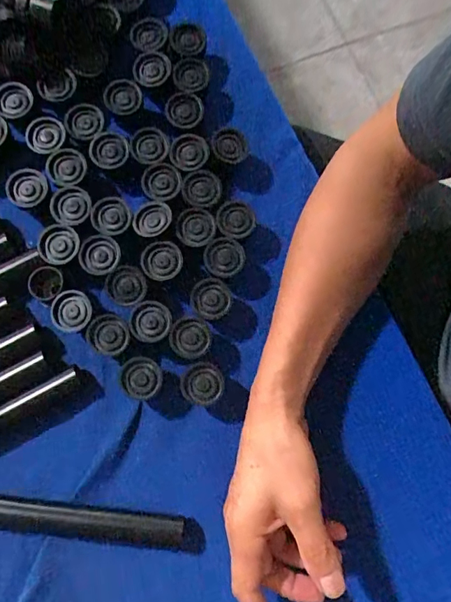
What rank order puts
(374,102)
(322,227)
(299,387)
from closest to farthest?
(299,387), (322,227), (374,102)

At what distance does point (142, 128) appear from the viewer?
1.328 feet

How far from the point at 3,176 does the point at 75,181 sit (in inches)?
2.53

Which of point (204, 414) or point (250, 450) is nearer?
point (250, 450)

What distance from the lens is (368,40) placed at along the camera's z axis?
1282mm

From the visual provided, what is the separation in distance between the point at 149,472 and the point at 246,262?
0.196m

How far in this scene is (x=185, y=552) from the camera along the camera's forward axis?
0.373 m

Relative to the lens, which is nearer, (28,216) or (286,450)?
(286,450)

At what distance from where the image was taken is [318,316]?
360 millimetres

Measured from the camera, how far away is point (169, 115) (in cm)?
41.0

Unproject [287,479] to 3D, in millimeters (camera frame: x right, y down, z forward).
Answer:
(44, 124, 316)

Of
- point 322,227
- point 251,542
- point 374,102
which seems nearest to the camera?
point 251,542

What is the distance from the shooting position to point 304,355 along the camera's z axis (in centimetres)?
35.3

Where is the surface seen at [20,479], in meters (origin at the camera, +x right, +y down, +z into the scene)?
(-0.170, 0.148, 0.376)

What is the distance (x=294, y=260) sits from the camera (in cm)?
38.3

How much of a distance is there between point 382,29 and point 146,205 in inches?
49.26

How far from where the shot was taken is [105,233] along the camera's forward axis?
1.274 ft

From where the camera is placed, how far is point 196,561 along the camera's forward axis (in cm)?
37.4

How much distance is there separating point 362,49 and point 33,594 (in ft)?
4.607

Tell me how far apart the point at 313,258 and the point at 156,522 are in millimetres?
250

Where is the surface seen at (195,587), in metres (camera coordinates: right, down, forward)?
(-0.024, 0.234, 0.371)

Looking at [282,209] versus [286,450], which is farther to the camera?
[282,209]

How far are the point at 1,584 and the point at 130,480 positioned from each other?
0.405 feet
